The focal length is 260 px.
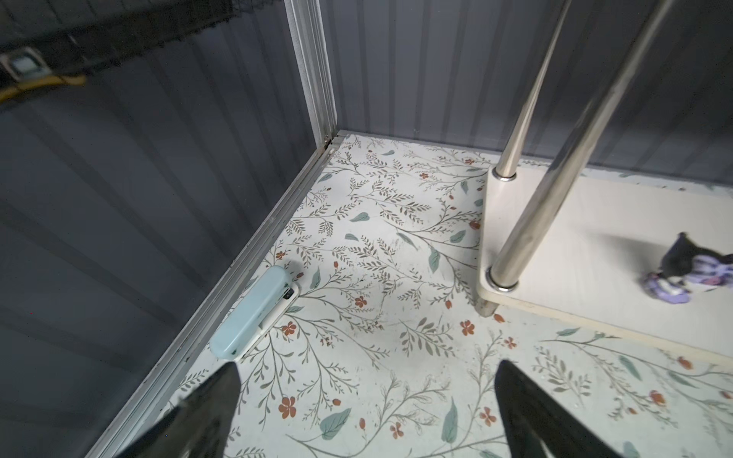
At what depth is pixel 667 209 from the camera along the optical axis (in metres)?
0.29

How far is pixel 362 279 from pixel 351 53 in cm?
40.4

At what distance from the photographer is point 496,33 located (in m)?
0.40

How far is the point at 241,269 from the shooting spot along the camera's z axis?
39.0 cm

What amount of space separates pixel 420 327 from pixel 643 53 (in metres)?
0.27

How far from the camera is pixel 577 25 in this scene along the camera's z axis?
36.0 cm

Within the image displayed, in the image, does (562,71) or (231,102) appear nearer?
(231,102)

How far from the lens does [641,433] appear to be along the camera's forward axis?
22.9cm

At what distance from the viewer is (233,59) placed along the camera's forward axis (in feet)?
1.17

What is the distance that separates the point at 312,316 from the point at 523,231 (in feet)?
0.79

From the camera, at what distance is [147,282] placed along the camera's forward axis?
1.012ft

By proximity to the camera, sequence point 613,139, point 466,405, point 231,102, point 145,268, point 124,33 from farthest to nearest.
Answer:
point 613,139, point 231,102, point 145,268, point 466,405, point 124,33

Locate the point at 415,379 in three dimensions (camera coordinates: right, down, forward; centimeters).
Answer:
(5.0, 14.5, 26.7)

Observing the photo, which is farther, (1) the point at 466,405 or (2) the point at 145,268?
(2) the point at 145,268

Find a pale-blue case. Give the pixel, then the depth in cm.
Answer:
[254,313], 27.8 cm

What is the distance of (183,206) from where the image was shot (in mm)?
331

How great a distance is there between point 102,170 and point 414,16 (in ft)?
1.51

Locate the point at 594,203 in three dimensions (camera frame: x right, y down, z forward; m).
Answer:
(0.275, -0.030, 0.310)
